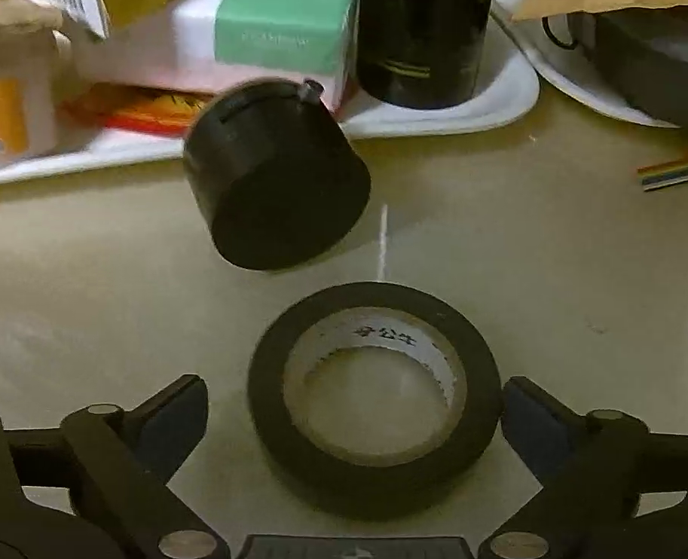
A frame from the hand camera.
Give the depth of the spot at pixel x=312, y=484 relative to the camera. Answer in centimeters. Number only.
14.0

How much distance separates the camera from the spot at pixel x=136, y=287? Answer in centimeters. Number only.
20.0

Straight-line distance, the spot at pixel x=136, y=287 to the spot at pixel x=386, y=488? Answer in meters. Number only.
0.118

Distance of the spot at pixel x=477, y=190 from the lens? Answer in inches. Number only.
9.2

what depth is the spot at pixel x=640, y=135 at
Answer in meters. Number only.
0.264

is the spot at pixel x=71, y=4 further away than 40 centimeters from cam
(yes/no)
No.

